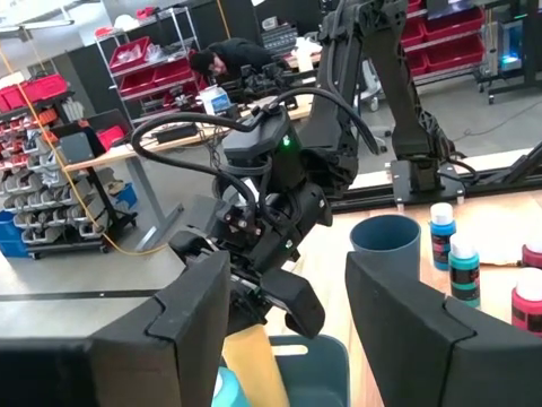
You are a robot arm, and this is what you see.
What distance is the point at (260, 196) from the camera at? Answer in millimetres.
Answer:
327 millimetres
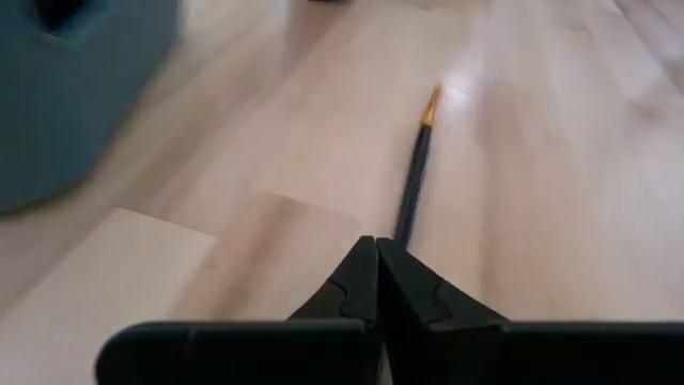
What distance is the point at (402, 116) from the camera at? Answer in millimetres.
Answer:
187 millimetres
